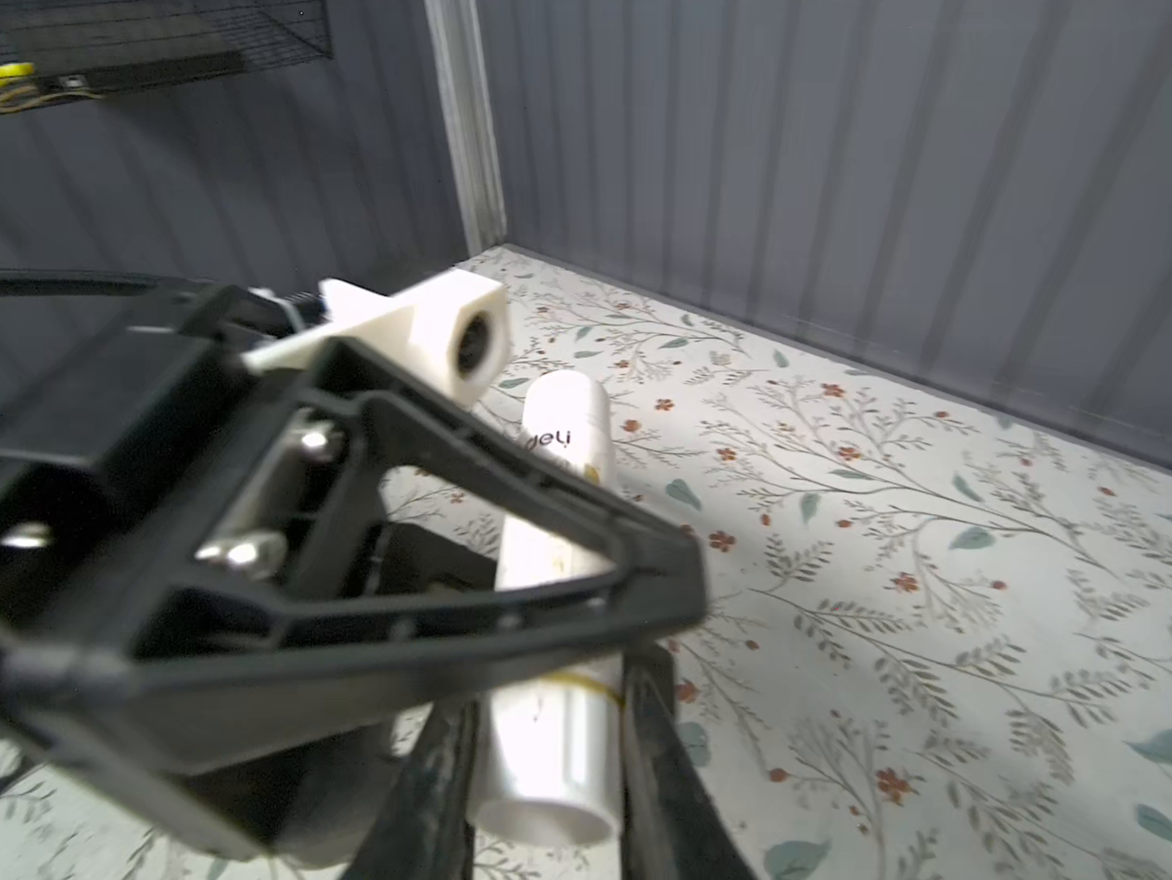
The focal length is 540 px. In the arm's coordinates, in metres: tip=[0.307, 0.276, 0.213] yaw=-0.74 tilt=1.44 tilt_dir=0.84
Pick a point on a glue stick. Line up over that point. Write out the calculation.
Glue stick: at (549, 761)
Going straight down, the gripper lands at: (544, 699)
Error right in the picture ≈ 0.001 m
Error up in the picture ≈ -0.016 m
Picture right, in the arm's axes = (cos(yaw), sin(yaw)) = (cos(-0.74), sin(-0.74)) = (0.738, -0.674)
Picture up, in the arm's axes = (-sin(yaw), cos(yaw)) = (0.674, 0.738)
Move = error right × picture right + error up × picture up = 0.001 × (0.738, -0.674) + (-0.016) × (0.674, 0.738) = (-0.010, -0.012) m
New position = tip + move = (0.307, 0.276) + (-0.010, -0.012) = (0.297, 0.264) m
Distance to move = √((-0.010)² + (-0.012)²) = 0.016 m
Lined up before moving (within 0.02 m)? 0.016 < 0.02, so yes
